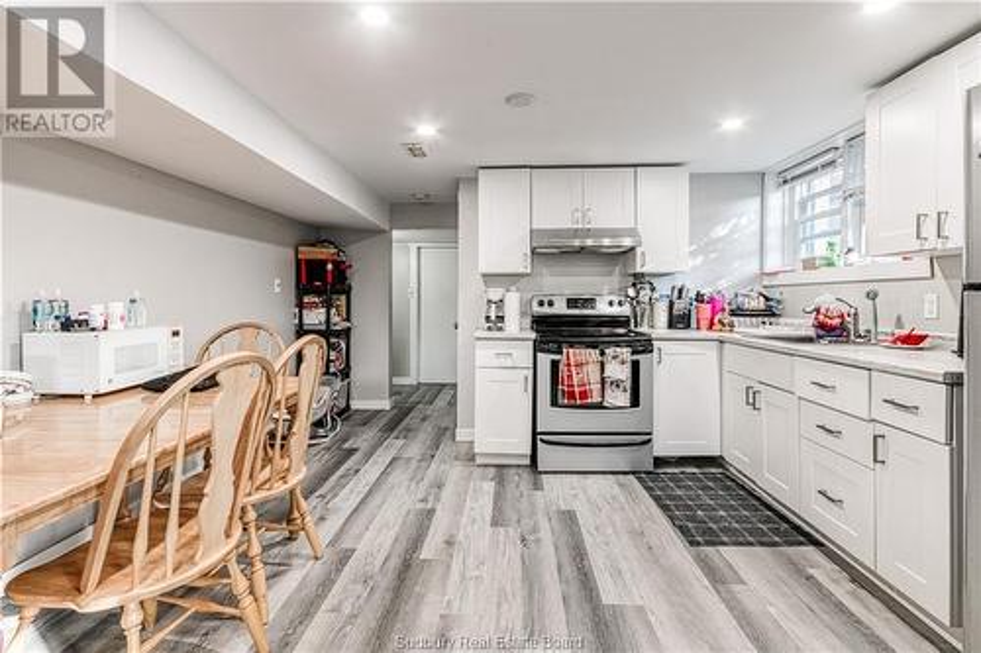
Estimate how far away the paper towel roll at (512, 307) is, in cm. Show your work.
Edge pixels: (511, 287), (513, 333)
True size ~ 35.4 cm
Size in the image = sqrt((513 - 511)**2 + (333 - 287)**2) = 46 px
Focal length ~ 480 px
Depth = focal length * true size / size in the image = 480 * 35.4 / 46 = 369.4 cm
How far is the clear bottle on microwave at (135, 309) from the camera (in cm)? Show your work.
Edge pixels: (135, 290), (136, 327)
True size ~ 18.9 cm
Size in the image = sqrt((136 - 135)**2 + (327 - 290)**2) = 37 px
Depth = focal length * true size / size in the image = 480 * 18.9 / 37 = 245.2 cm
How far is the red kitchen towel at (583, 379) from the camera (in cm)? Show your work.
Edge pixels: (579, 346), (579, 406)
True size ~ 40.0 cm
Size in the image = 406 - 346 = 60 px
Depth = focal length * true size / size in the image = 480 * 40.0 / 60 = 320.0 cm
